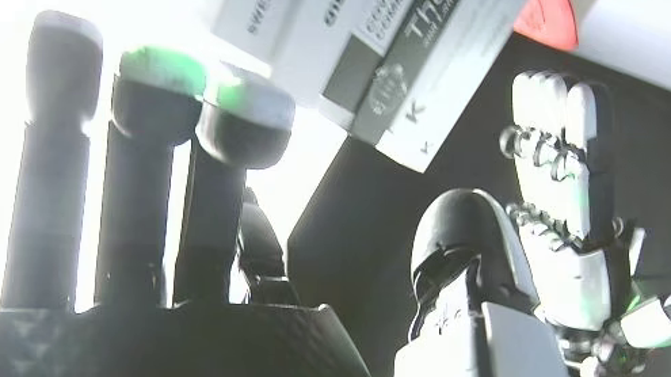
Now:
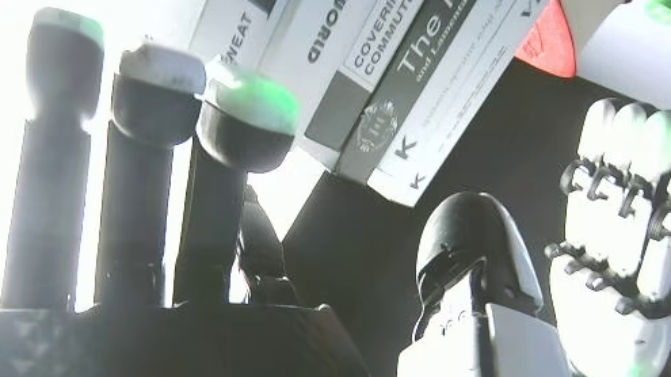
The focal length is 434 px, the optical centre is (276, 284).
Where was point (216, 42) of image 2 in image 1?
[243, 7]
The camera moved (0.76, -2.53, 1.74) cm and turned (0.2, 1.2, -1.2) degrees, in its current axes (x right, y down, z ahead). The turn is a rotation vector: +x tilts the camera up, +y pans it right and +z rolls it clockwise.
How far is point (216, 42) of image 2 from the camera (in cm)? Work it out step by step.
Match in image 1: (243, 7)
Lens distortion: too large to triangulate
Depth by eye ~ 15.7 cm
